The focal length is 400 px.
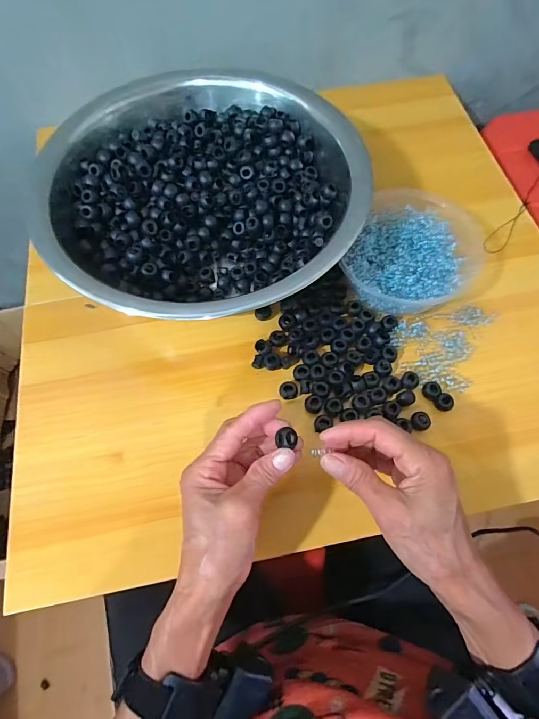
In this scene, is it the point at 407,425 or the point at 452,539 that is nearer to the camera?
the point at 452,539

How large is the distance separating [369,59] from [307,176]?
0.826 feet

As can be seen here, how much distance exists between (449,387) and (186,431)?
0.26 metres

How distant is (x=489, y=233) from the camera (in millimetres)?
472

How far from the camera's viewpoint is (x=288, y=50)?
1.839ft

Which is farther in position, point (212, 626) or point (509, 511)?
point (509, 511)

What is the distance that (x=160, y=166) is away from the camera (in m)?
0.44

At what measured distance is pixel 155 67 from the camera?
0.58 metres

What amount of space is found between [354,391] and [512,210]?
0.31m

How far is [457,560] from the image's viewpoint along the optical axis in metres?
0.25

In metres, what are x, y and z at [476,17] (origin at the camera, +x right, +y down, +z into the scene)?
(0.269, -0.442, 0.526)

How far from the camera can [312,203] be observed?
0.43 meters

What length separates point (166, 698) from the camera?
0.25m

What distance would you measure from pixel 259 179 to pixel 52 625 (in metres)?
0.84

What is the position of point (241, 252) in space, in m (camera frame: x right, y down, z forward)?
(-0.031, -0.120, 0.453)

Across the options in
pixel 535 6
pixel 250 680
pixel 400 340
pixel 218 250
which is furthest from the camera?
pixel 535 6

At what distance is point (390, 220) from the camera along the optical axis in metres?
0.43

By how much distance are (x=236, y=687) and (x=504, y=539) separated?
26.73 inches

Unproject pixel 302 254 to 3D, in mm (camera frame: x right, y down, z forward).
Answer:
(35, -112, 429)

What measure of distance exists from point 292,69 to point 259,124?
20.8cm

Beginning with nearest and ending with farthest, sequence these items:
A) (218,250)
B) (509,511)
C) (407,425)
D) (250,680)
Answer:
(250,680) < (407,425) < (218,250) < (509,511)

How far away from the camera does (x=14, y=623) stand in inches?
28.92
